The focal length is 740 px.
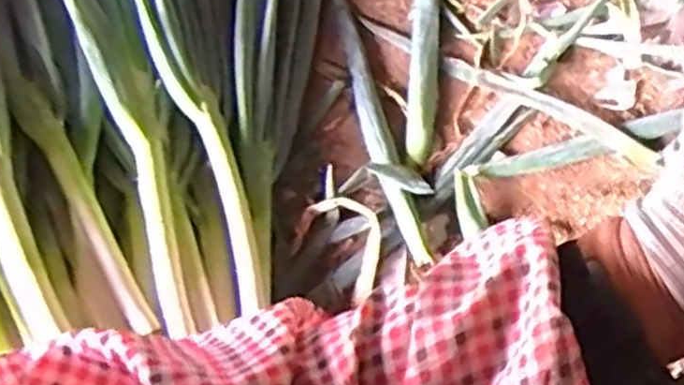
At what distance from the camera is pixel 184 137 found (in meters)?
0.936

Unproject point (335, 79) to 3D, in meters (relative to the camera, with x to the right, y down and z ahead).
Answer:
(-0.005, -0.161, 1.036)

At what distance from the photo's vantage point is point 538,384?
0.255 meters

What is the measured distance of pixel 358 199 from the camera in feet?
3.086

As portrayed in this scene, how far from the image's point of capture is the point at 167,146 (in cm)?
93.9

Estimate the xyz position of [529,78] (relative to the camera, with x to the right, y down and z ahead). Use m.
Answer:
(0.251, -0.152, 0.946)

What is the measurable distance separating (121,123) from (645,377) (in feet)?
2.450

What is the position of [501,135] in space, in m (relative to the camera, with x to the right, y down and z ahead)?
(0.208, -0.074, 0.932)

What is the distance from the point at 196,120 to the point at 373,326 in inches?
26.18

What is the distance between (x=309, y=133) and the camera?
39.50 inches

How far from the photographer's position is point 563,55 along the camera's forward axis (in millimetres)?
960

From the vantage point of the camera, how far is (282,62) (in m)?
1.034

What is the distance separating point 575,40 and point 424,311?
0.774m

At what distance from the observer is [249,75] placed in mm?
989

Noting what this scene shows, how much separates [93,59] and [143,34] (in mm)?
68

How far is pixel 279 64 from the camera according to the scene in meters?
1.031

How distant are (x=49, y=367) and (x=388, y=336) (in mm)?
133
